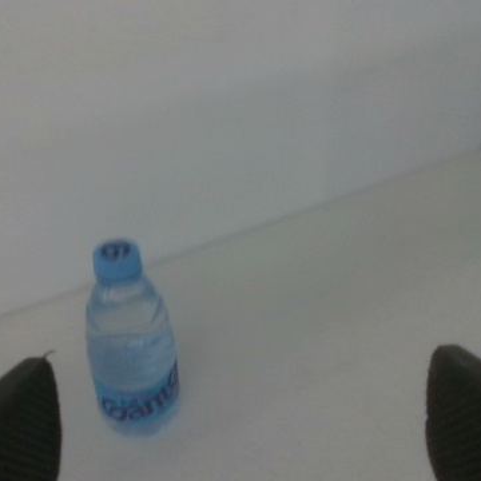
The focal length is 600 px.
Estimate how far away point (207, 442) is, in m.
0.466
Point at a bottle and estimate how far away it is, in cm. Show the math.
Location: (130, 333)
Opposite edges: (86, 345), (171, 328)
Apparent size = √((171 - 86)² + (345 - 328)²) = 87 px
True size ≈ 6.1 cm
Distance = focal length × true size / apparent size = 600 × 6.1 / 87 = 42.1 cm
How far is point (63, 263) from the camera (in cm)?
59.5
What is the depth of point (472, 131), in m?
0.802
